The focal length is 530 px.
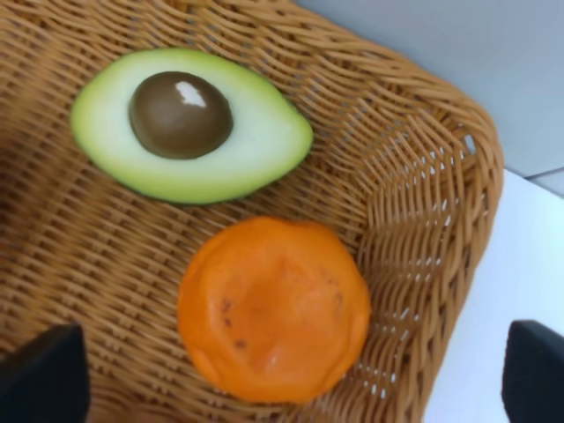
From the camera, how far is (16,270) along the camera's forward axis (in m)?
0.227

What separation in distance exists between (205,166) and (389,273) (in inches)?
3.77

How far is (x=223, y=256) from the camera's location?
0.625ft

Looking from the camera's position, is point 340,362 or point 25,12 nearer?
point 340,362

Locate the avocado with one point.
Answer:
(190, 124)

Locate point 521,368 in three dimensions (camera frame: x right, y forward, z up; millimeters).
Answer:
(50, 111, -32)

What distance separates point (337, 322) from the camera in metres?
0.191

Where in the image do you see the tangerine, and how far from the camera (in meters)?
(272, 308), 0.187 meters

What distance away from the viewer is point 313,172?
267 mm

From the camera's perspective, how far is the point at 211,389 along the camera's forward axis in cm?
23.8

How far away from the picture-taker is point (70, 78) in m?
0.243

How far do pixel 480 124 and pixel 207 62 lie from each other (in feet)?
0.371

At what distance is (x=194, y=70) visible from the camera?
211 mm

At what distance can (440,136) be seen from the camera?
0.228 metres

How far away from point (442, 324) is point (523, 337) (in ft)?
0.321

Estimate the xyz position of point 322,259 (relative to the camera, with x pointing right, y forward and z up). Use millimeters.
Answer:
(15, 195, -16)

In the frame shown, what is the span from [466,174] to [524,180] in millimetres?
93

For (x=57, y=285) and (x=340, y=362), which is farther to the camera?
(x=57, y=285)

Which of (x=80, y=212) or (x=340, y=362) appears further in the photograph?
(x=80, y=212)
